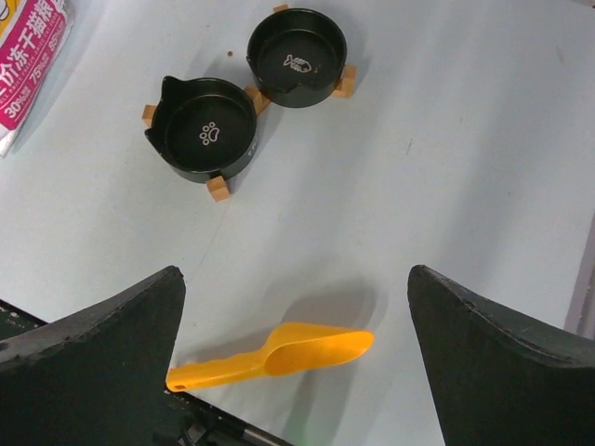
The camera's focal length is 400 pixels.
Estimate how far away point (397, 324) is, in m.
0.471
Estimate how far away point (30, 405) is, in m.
0.065
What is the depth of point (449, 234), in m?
0.496
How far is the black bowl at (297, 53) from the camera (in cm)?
51.4
